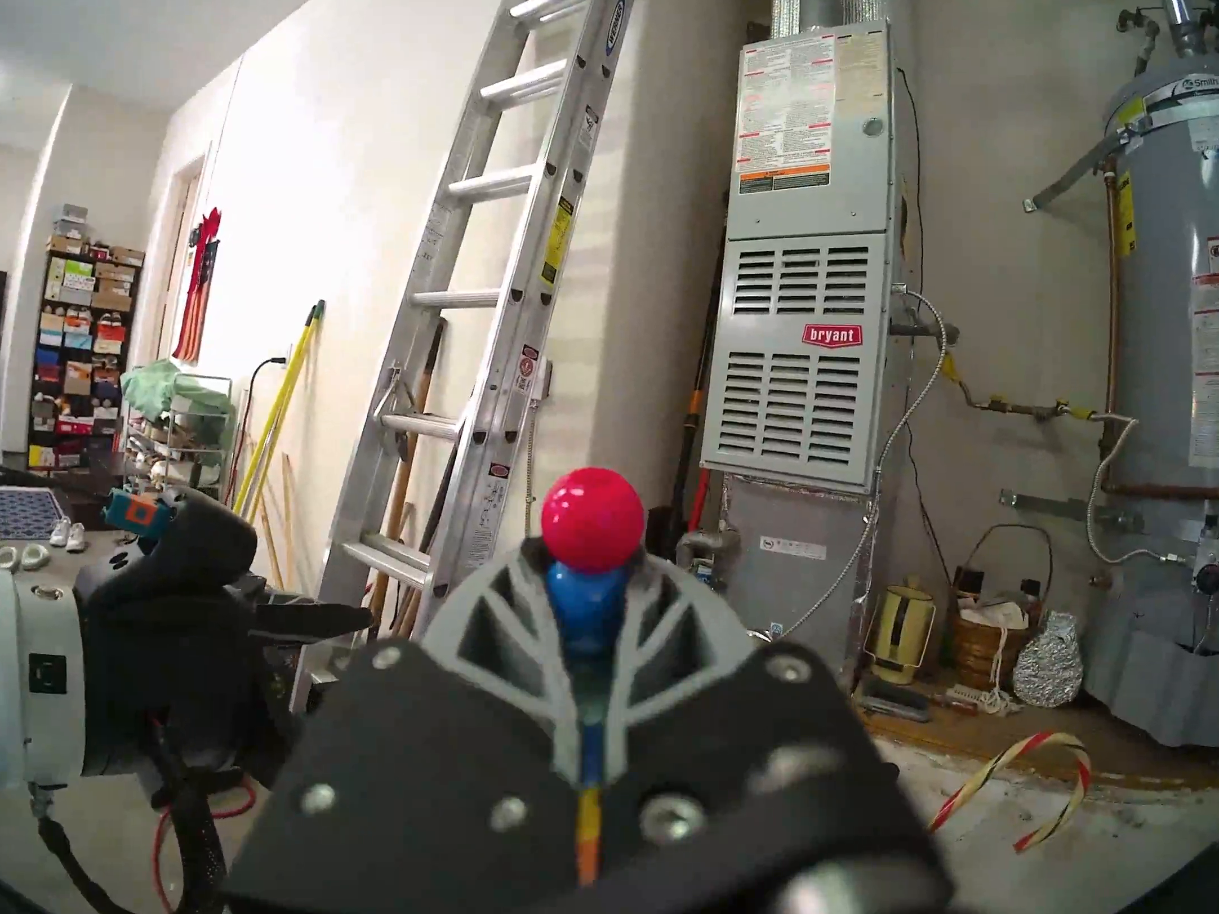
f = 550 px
Query: What's the depth of the red top bead in this frame? Reply in plain English.
Result: In this image, the depth of the red top bead is roughly 10.3 cm.
Query: Please check if the red top bead's width goes beyond 0.9 cm.
Result: yes
